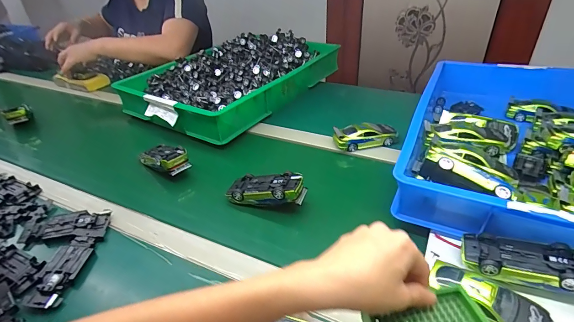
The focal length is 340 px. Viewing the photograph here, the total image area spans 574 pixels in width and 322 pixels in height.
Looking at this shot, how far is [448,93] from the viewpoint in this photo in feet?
2.79

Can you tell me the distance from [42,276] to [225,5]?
1132 millimetres

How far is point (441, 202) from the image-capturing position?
1.496ft

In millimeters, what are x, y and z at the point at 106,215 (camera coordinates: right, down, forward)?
(-289, 87, 539)

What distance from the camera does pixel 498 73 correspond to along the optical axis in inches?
32.08

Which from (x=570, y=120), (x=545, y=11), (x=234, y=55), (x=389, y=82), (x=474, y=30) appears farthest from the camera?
(x=389, y=82)

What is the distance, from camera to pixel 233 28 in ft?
4.43

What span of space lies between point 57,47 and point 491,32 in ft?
5.58

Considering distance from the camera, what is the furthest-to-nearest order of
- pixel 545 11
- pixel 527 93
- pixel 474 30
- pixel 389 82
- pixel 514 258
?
pixel 389 82
pixel 474 30
pixel 545 11
pixel 527 93
pixel 514 258

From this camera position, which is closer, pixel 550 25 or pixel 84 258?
pixel 84 258

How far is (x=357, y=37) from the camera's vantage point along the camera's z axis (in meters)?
1.67

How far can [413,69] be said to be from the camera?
1670 millimetres

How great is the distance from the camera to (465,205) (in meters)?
0.44

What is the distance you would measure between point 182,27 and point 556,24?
137.2 centimetres

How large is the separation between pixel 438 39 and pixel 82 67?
1.46 metres

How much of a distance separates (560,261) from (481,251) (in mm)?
77

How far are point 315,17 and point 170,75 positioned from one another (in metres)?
0.96

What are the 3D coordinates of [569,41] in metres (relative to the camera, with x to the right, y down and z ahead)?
(1.060, -0.451, 1.265)

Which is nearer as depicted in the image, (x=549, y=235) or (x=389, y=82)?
(x=549, y=235)

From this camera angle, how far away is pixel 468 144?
546 mm

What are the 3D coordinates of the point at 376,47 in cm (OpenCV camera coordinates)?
(44.6, -56.3, 167.0)

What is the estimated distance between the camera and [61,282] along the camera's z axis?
0.43 m
